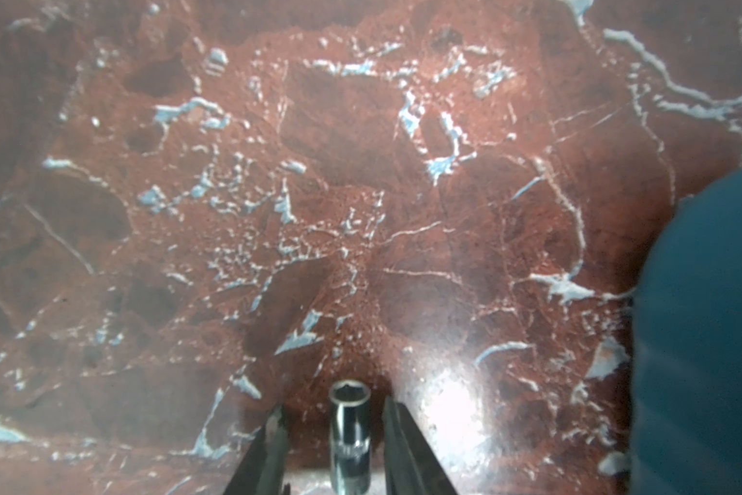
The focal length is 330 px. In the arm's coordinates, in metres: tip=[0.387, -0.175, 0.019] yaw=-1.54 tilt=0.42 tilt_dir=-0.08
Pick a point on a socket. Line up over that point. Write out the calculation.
Socket: at (348, 436)
Where the gripper would land: (338, 417)
Error right in the image ≈ 0.002 m
Error up in the image ≈ 0.000 m
Image right, in the arm's axes = (cos(yaw), sin(yaw)) = (cos(-1.54), sin(-1.54)) = (0.031, -1.000)
Image up, in the arm's axes = (-sin(yaw), cos(yaw)) = (1.000, 0.031)
Move = error right * image right + error up * image up = 0.002 * (0.031, -1.000) + 0.000 * (1.000, 0.031) = (0.000, -0.002) m
New position = tip + move = (0.387, -0.175) + (0.000, -0.002) = (0.387, -0.177) m
Distance to move = sqrt(0.000^2 + (-0.002)^2) = 0.002 m
Lined up to begin with (within 0.02 m)? 0.002 < 0.02, so yes
